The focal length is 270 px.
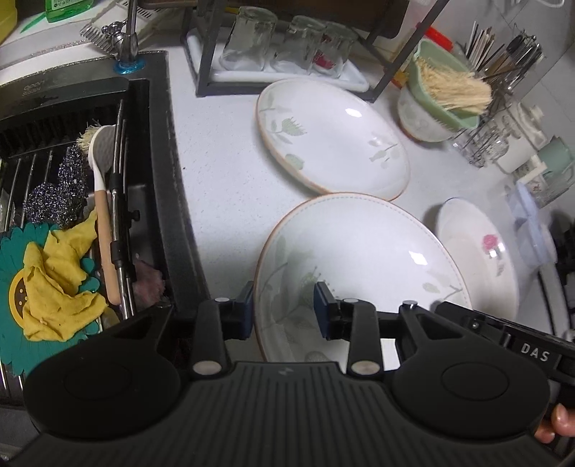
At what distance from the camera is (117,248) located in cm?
18.3

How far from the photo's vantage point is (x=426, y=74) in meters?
0.303

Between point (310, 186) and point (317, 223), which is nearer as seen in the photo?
point (317, 223)

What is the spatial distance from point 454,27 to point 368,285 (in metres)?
0.675

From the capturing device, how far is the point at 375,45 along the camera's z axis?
0.466 metres

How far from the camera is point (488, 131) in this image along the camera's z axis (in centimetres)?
43.5

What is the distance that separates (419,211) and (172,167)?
285mm

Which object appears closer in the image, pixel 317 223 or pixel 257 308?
pixel 257 308

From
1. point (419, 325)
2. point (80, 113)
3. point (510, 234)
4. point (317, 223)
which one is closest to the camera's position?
point (419, 325)

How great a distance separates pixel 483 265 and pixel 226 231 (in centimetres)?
35.2

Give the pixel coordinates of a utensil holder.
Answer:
(503, 61)

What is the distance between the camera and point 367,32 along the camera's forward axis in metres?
0.353

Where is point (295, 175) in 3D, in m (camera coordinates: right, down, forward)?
(0.008, -0.044, 0.232)

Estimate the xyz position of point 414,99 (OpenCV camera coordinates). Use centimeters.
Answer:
(18.4, -18.3, 32.8)

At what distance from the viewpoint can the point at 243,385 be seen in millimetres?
53

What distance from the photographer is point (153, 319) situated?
8.2 cm

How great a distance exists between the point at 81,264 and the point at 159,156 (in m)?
0.138

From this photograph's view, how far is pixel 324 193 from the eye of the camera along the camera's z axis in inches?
9.64

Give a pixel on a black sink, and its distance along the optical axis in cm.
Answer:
(154, 201), 20.1 cm
